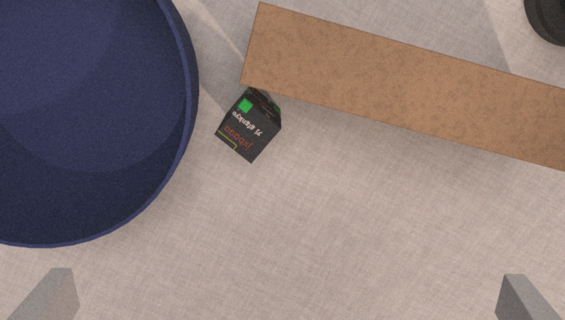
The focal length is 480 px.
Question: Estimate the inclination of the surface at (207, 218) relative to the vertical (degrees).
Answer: 90 degrees

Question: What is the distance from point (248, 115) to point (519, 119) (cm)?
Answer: 16.9 centimetres

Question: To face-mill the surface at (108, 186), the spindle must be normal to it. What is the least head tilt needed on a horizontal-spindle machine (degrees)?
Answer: 18 degrees

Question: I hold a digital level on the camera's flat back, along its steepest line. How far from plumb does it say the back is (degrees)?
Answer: 74 degrees

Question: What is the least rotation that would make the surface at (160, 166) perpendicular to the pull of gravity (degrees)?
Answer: 76 degrees

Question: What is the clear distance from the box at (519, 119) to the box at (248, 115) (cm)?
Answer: 1.4 centimetres

